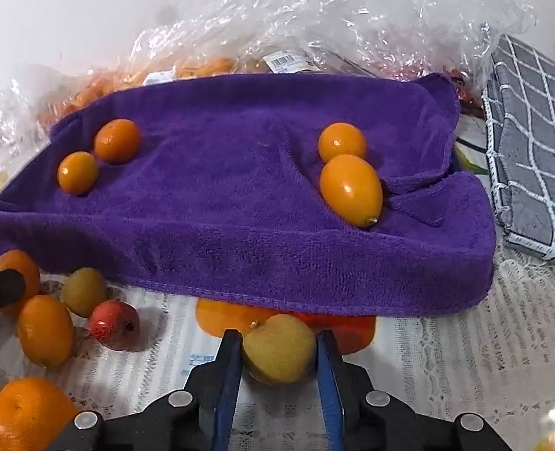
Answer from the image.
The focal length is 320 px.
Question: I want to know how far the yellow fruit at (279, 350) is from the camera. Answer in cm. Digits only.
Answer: 10.1

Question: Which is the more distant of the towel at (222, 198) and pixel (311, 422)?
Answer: towel at (222, 198)

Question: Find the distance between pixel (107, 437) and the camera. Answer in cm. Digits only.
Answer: 5.9

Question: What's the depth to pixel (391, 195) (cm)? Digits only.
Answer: 16.8

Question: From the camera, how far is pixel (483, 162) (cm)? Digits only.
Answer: 22.3

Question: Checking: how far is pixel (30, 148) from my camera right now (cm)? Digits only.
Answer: 31.0

